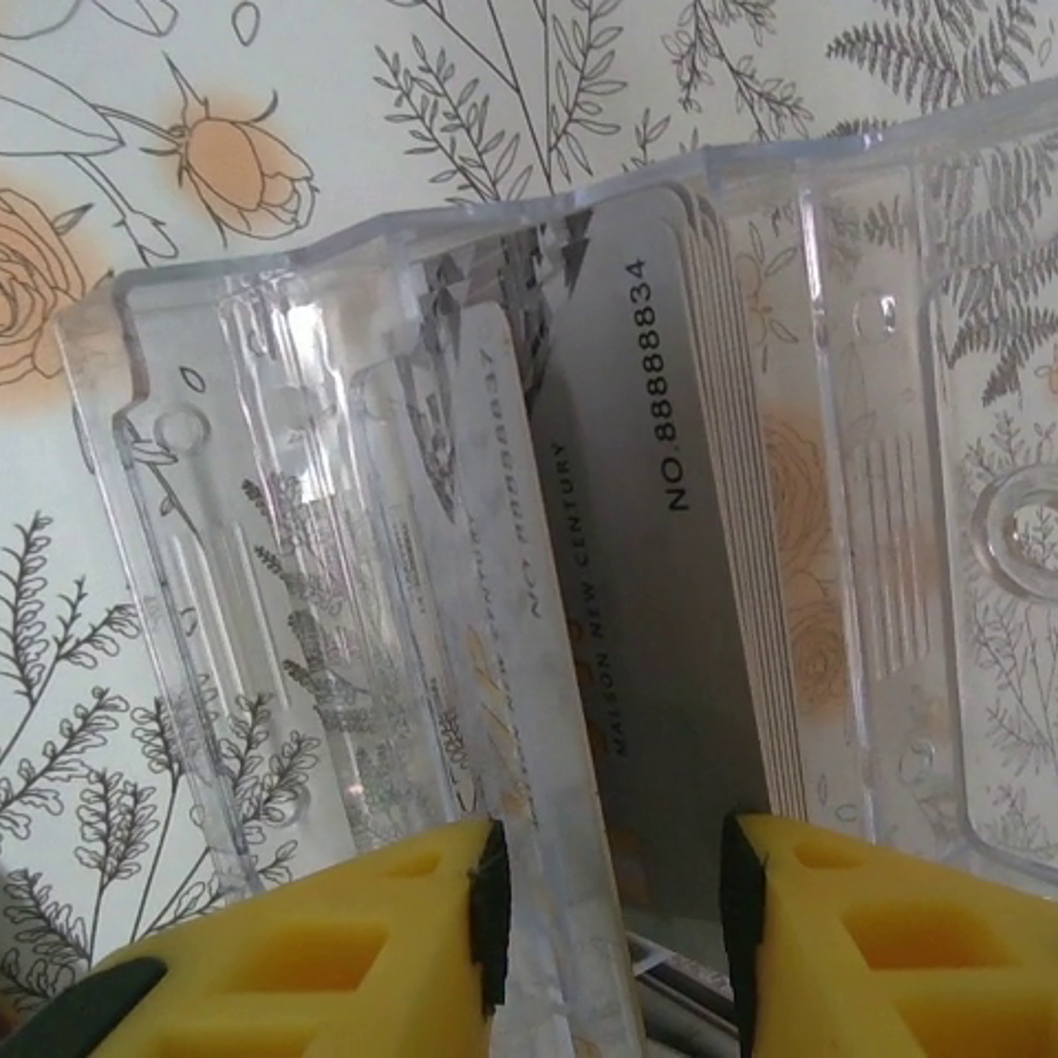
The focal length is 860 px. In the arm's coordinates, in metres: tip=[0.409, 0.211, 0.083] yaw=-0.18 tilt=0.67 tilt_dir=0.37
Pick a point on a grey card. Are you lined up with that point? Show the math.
Grey card: pixel (657, 596)
Going straight down, the gripper lands at: (393, 703)
Offset right in the image ≈ 0.004 m
Offset up in the image ≈ 0.028 m
Image right, in the arm's axes = (cos(yaw), sin(yaw)) = (cos(-0.18), sin(-0.18)) = (0.984, -0.179)
Image up, in the arm's axes = (-sin(yaw), cos(yaw)) = (0.179, 0.984)
Move = offset right × image right + offset up × image up = 0.004 × (0.984, -0.179) + 0.028 × (0.179, 0.984) = (0.009, 0.027) m
Goal = tip + move = (0.409, 0.211) + (0.009, 0.027) = (0.418, 0.238) m
Distance to move = √(0.009² + 0.027²) = 0.028 m
Lined up (within 0.02 m)? 0.028 ≥ 0.02, so no
